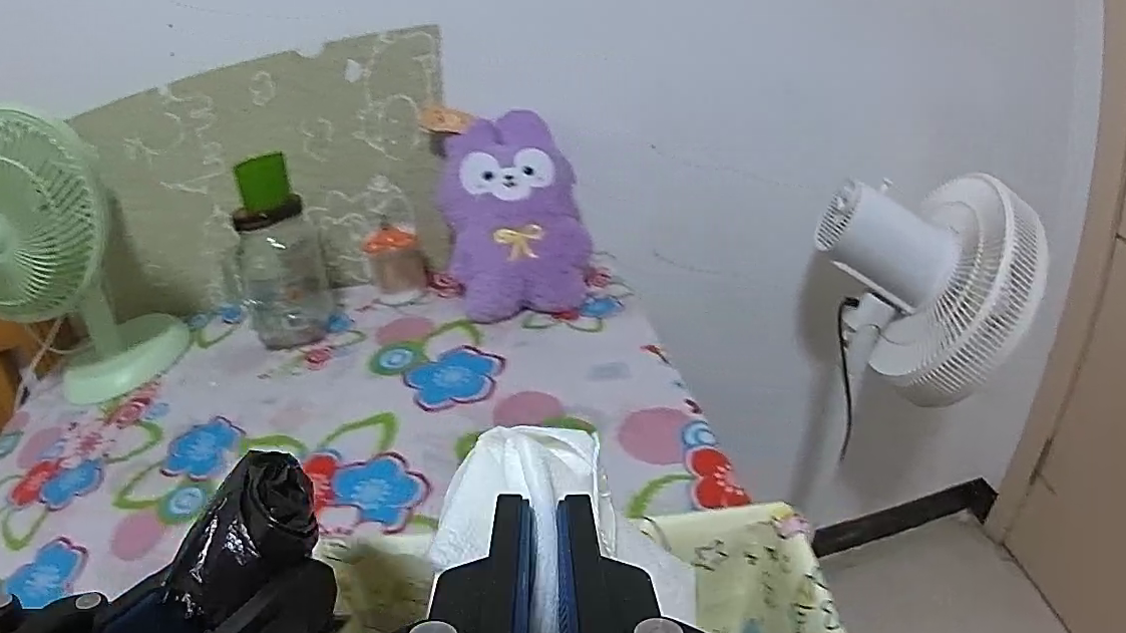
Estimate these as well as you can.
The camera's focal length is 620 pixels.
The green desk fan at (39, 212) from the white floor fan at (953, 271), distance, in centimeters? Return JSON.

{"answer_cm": 91.9}

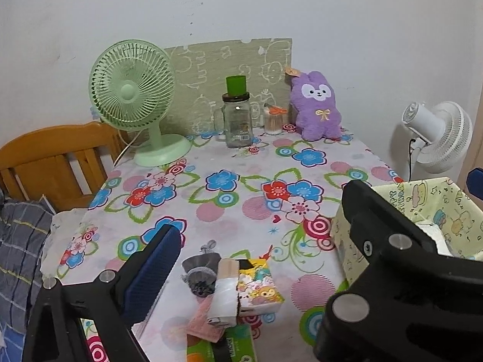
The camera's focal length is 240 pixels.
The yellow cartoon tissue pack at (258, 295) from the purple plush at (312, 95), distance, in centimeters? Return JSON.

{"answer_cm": 56.0}

